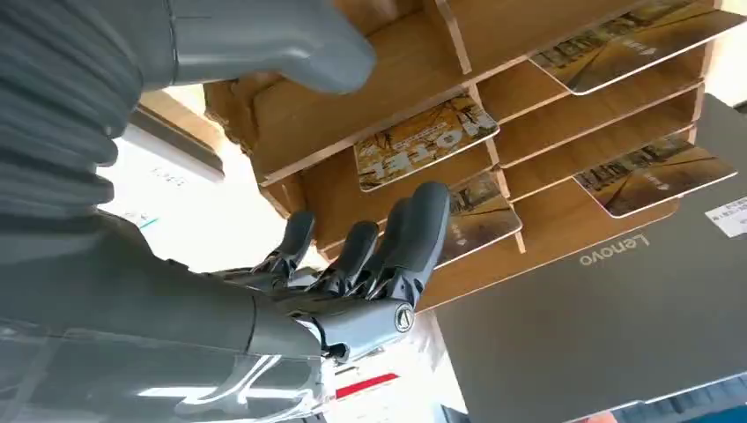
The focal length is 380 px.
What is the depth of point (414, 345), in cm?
65.7
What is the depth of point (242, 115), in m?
0.190
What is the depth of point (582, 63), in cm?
13.8
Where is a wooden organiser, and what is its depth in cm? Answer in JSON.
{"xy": [454, 46], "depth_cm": 14.9}
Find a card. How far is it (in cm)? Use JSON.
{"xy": [454, 125], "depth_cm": 14.8}
